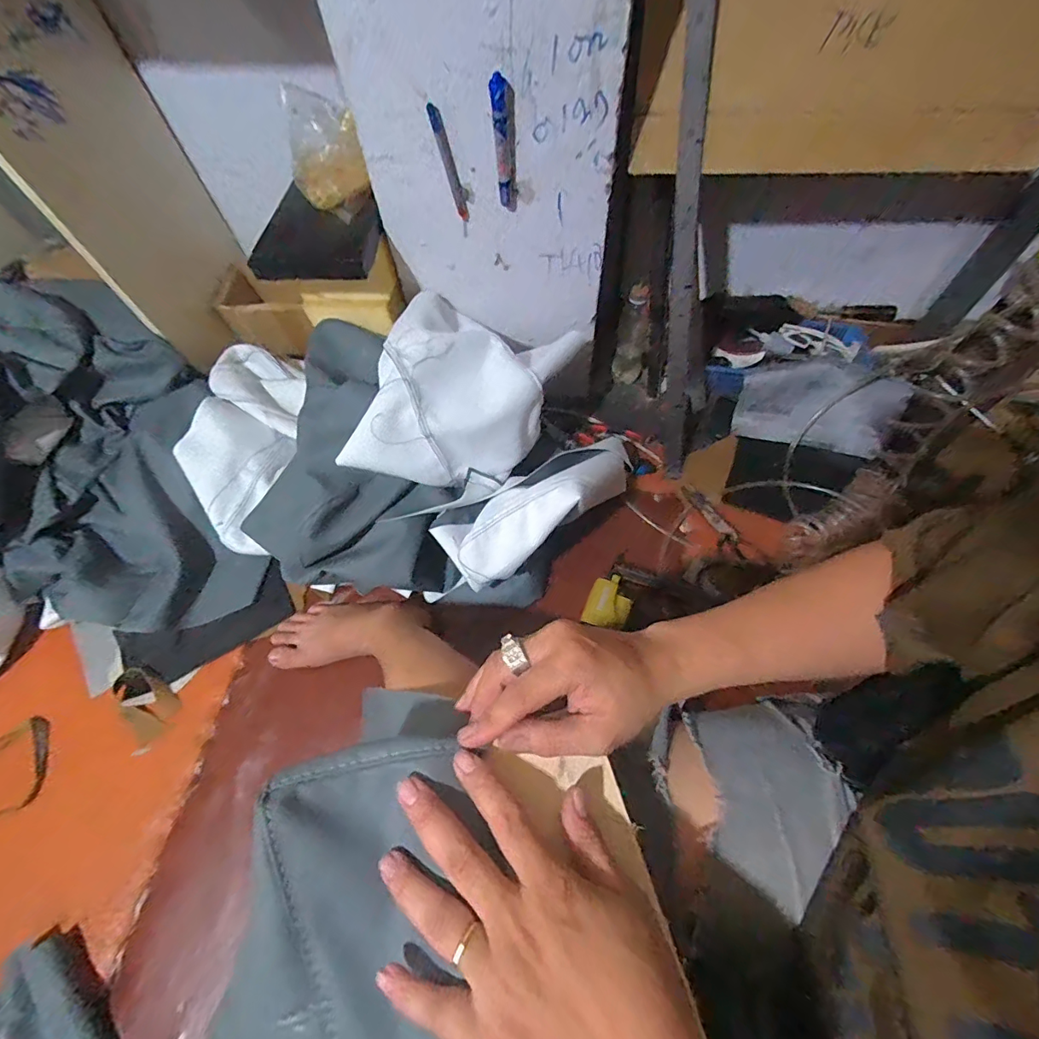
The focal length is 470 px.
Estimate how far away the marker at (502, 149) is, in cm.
58.4
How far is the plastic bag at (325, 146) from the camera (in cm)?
69.8
